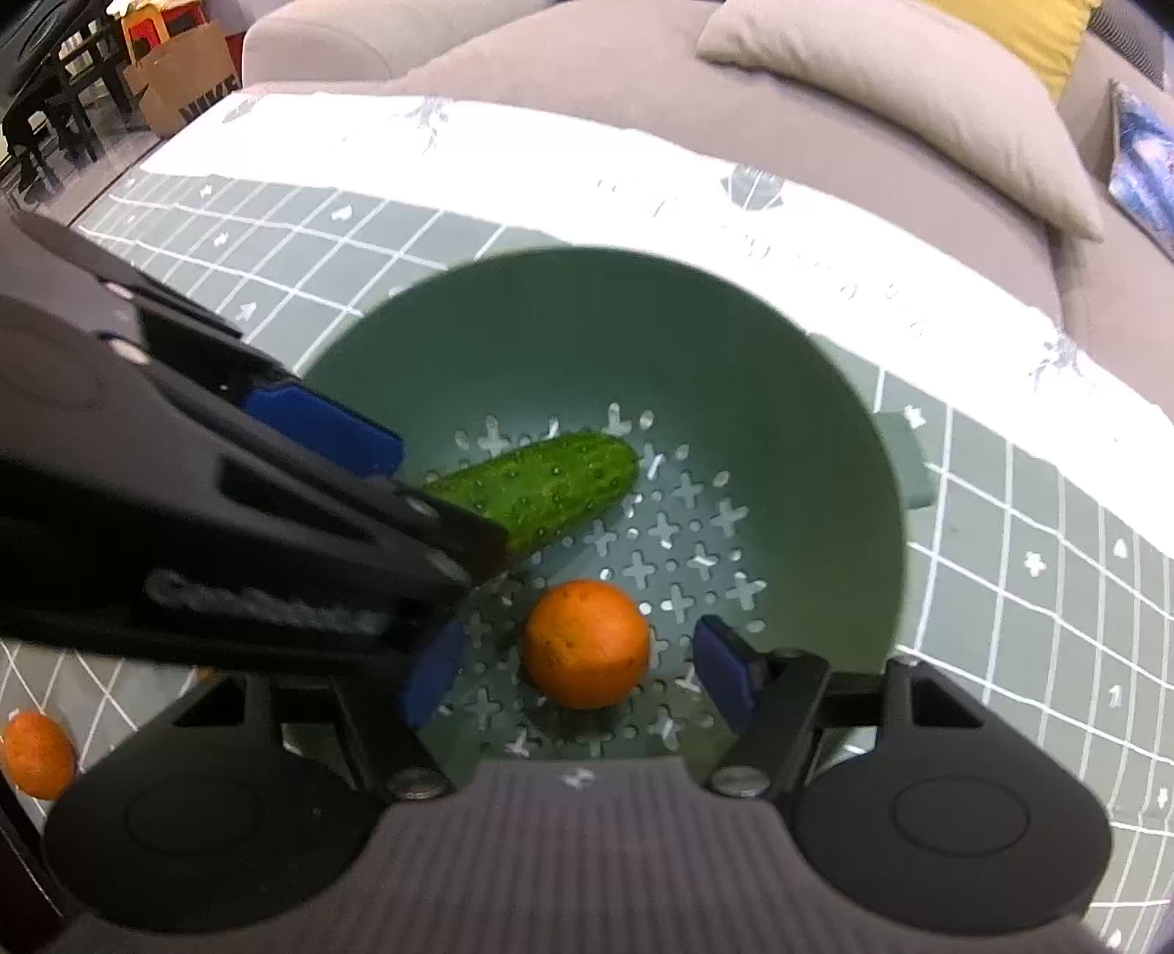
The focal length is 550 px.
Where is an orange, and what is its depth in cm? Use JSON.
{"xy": [585, 643], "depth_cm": 17.1}
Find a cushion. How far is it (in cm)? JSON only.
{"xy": [902, 80], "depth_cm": 33.0}
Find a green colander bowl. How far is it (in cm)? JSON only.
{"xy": [587, 330], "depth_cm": 20.9}
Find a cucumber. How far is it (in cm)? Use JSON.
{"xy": [543, 487], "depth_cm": 17.9}
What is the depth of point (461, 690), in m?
0.198
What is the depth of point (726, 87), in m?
0.395
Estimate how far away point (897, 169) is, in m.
0.357
